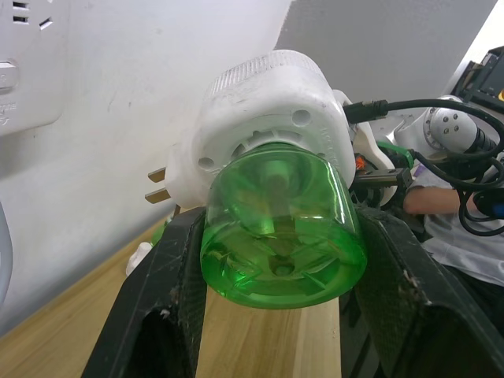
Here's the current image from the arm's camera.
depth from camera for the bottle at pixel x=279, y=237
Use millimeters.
Around 75mm
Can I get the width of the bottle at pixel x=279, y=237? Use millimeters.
Around 39mm
